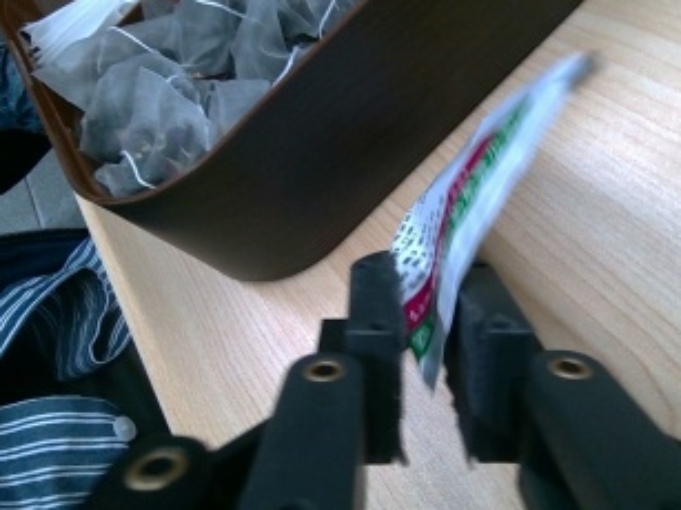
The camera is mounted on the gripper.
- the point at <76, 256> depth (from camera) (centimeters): 35.9
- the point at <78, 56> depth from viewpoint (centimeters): 19.1
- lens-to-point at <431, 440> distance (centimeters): 13.3
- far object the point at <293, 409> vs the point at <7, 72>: point at <7, 72>
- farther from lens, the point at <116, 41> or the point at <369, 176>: point at <116, 41>
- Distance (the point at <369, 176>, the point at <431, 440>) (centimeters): 8.4
